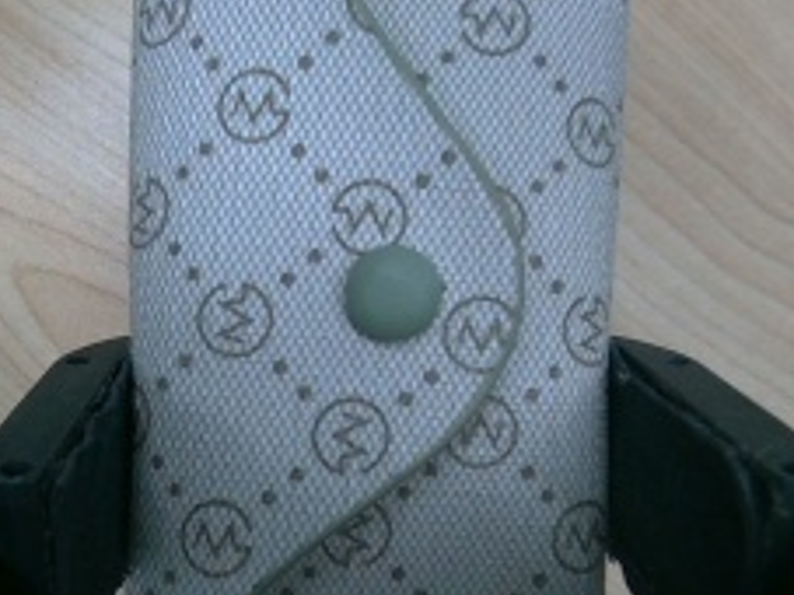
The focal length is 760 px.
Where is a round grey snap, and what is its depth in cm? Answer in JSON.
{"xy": [393, 295], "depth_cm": 8.2}
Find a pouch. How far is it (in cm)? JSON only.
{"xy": [376, 250], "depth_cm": 8.4}
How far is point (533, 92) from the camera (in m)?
0.084
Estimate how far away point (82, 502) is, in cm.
7.3
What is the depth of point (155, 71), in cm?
8.7
